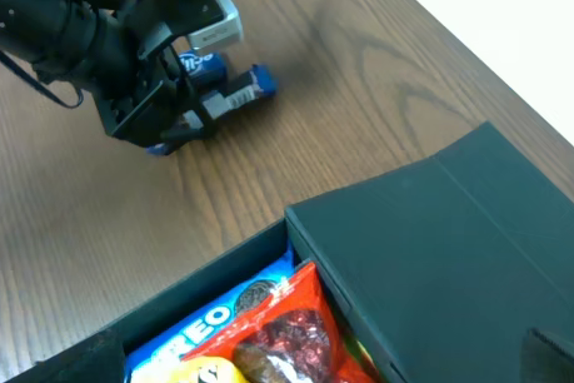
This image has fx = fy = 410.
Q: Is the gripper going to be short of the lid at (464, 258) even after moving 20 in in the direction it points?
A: no
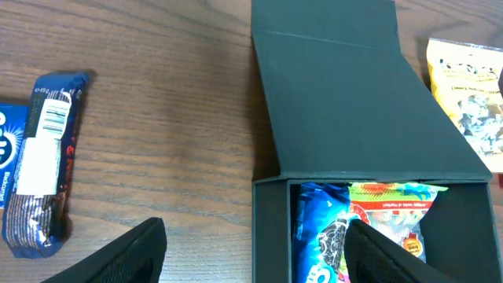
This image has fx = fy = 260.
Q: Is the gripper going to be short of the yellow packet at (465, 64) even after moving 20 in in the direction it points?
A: no
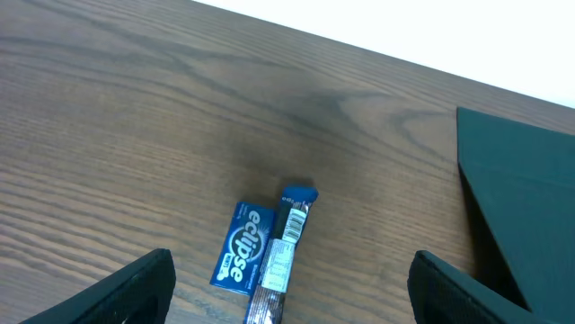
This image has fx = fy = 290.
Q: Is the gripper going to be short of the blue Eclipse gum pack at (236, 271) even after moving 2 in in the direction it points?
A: yes
